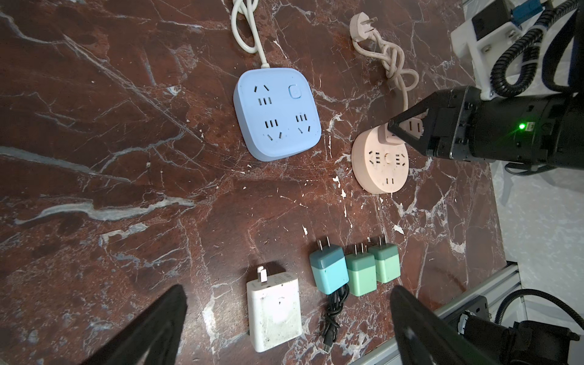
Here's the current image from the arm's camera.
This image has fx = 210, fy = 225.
Q1. Along the approach direction, how far is the white charger at [272, 292] past the fingertips? (in mm) Just the number.
A1. 83

Q2. In the gripper's own frame, what is the left/right and up/down move toward the blue square power strip? (in mm) Just the number. Count right and up as positive.
A2. [-13, 47]

Q3. Is the white charger at [272, 292] leftward or rightward of the gripper?
A3. left

Q4. How far should the end effector advance along its axis to be level with the blue square power strip? (in mm) Just the number.
A4. 188

